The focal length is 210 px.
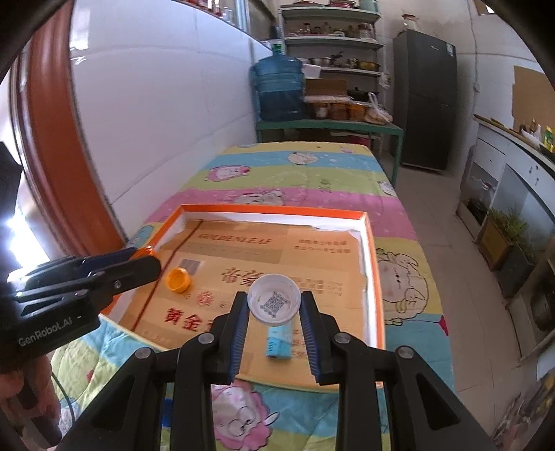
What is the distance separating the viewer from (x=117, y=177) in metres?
0.302

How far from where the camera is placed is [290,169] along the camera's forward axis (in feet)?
1.616

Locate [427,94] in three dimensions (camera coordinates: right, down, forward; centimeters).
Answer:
(140.9, -136.7, 122.0)

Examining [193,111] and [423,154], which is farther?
[423,154]

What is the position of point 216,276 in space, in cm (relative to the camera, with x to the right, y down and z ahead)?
(-7.1, 4.1, 24.8)

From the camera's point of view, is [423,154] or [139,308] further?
[423,154]

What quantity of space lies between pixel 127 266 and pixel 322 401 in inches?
7.11

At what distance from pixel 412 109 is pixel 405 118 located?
0.132 m

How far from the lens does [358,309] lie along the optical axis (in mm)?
203

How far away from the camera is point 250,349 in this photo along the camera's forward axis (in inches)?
7.20

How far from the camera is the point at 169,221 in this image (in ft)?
1.029

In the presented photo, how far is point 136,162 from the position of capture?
0.343 metres

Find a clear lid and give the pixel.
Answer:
(274, 301)

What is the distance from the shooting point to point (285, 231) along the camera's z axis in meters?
0.306

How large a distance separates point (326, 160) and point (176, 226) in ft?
1.345

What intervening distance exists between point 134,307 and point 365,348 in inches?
10.46

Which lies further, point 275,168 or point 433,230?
point 433,230

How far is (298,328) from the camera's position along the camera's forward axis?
195 mm
